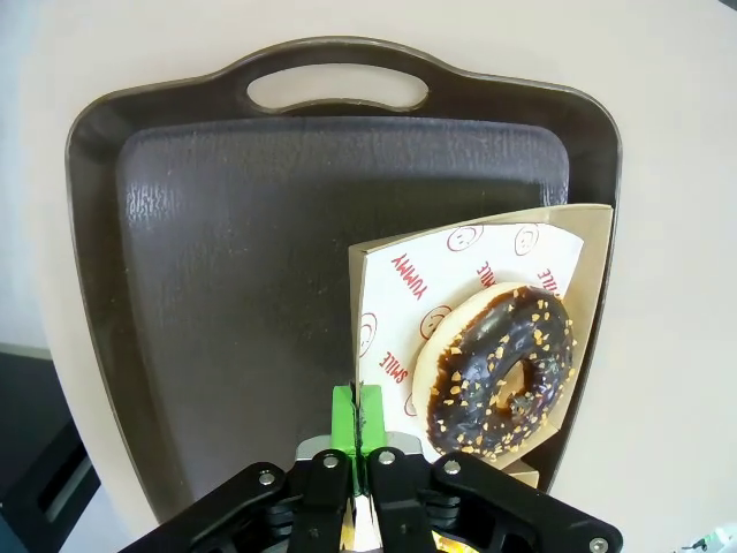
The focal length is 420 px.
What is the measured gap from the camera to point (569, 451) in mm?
269

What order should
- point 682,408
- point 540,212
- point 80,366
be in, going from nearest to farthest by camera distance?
point 540,212
point 80,366
point 682,408

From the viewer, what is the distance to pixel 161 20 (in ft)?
0.57

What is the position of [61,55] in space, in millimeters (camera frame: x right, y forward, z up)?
(-184, 175, 136)

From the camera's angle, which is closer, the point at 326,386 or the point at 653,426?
the point at 326,386

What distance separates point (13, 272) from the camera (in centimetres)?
104.0

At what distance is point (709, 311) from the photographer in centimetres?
23.7

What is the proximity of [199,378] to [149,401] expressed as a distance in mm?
45

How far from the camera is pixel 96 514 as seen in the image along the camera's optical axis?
1.44m

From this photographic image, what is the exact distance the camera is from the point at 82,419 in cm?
25.5

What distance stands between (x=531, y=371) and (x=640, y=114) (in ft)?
0.54

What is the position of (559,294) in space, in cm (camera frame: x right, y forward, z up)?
(9.4, 19.1, -0.6)

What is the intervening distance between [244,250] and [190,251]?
0.103ft

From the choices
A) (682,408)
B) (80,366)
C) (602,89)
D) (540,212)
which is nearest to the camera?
(540,212)

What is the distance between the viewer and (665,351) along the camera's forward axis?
245 mm

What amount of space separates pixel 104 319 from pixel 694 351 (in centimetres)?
40.6

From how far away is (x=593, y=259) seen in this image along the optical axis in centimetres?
18.5

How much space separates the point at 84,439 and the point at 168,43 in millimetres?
292

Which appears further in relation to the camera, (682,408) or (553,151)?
(682,408)

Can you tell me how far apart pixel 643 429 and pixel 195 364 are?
33.3cm

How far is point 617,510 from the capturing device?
301mm

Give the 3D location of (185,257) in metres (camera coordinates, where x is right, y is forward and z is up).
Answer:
(-0.099, 0.214, 0.013)

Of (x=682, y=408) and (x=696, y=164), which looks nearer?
(x=696, y=164)
